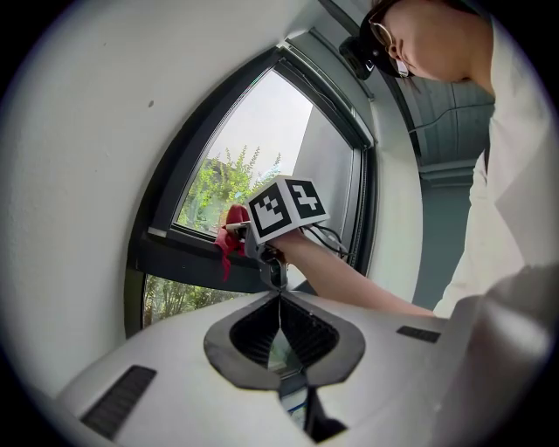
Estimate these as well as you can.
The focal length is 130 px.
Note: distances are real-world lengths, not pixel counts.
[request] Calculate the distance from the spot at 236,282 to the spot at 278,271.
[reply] Straight line: 0.123m.
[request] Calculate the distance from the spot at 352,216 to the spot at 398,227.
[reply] Straight line: 0.224m.
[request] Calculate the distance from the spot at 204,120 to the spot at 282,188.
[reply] Straight line: 0.234m.
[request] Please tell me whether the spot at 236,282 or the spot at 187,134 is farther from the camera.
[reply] Looks like the spot at 236,282.
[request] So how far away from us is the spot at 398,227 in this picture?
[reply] Maybe 0.472m.
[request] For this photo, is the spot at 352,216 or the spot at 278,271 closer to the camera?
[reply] Should be the spot at 278,271.
